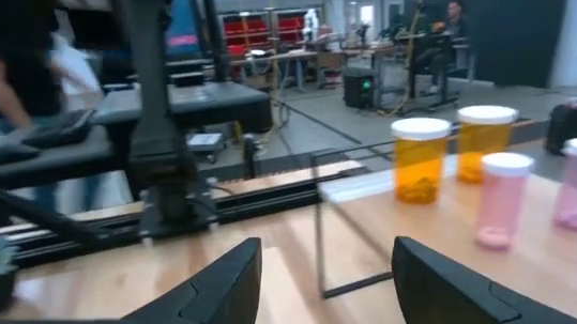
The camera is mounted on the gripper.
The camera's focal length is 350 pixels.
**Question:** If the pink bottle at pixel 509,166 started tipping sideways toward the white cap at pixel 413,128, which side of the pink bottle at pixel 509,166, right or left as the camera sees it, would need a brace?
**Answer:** left

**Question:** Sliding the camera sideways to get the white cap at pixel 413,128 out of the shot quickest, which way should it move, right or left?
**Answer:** left

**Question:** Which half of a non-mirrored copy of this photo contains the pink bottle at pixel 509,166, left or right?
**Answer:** right

